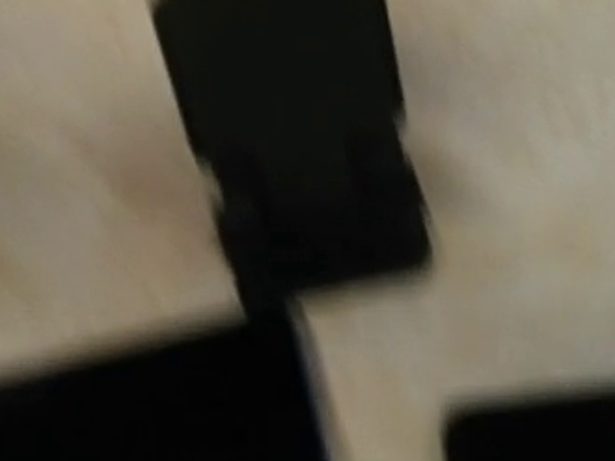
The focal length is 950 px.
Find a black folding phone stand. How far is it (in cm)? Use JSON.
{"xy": [280, 55], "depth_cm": 28.8}
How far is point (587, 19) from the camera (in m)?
0.38
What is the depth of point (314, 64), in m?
0.29
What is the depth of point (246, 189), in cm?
31.1
